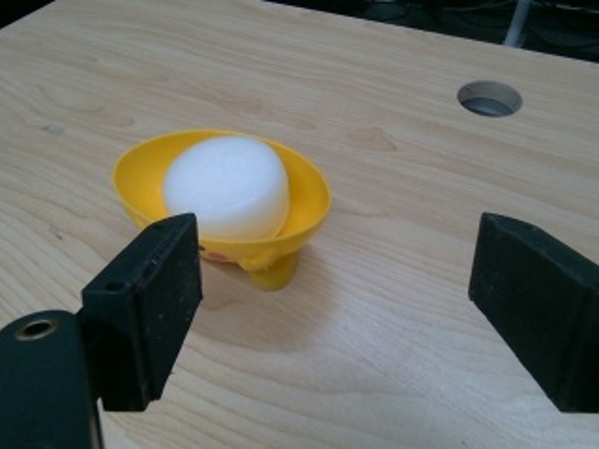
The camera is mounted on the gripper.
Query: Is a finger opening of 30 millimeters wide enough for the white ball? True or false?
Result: False.
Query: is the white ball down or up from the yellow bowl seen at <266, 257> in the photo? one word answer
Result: up
